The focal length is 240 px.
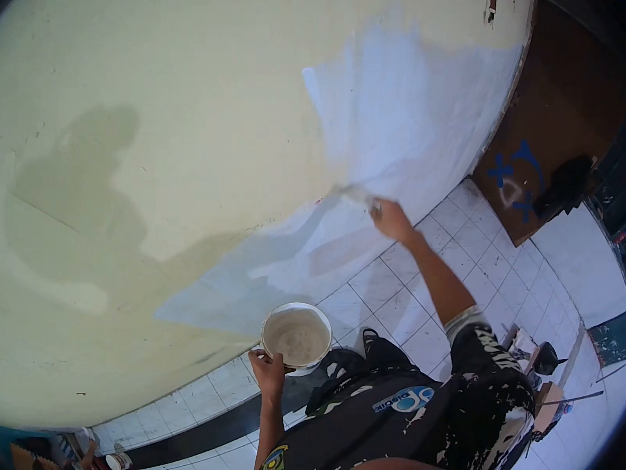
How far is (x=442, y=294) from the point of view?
16.52 inches

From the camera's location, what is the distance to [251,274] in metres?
0.690

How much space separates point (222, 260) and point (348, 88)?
0.480 meters

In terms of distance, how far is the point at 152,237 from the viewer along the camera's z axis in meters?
0.357

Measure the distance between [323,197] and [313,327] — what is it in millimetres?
424

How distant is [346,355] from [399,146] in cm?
118.1

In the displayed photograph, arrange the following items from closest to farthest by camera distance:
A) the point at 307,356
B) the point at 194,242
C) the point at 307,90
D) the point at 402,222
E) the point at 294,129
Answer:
the point at 307,90, the point at 294,129, the point at 194,242, the point at 402,222, the point at 307,356

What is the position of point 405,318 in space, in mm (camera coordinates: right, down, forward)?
(644, 569, 1500)

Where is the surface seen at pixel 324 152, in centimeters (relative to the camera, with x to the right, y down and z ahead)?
(2.7, -17.8, 50.1)

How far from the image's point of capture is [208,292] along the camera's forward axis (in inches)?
24.25

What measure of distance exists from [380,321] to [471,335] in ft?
4.176

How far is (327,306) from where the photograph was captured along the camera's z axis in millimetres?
1593

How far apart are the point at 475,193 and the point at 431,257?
83.23 inches

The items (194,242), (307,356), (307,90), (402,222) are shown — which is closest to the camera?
(307,90)

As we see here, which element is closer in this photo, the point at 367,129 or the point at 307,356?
the point at 367,129

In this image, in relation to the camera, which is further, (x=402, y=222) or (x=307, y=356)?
(x=307, y=356)

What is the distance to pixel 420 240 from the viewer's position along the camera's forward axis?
47.8 centimetres

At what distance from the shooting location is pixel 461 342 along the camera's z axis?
0.312 meters

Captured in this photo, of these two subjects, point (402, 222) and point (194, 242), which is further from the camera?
point (402, 222)

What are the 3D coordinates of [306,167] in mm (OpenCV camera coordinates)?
(-13, -142, 495)

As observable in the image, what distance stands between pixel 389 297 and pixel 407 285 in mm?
160

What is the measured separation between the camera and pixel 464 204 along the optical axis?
1875 mm

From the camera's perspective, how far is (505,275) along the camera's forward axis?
1539mm
